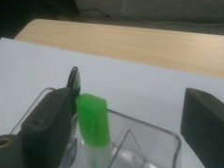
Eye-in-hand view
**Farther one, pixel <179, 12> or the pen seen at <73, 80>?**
Pixel <179, 12>

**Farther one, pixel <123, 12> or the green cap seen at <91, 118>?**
Pixel <123, 12>

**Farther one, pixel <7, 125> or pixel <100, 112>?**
Pixel <7, 125>

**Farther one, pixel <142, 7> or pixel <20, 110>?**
Pixel <142, 7>

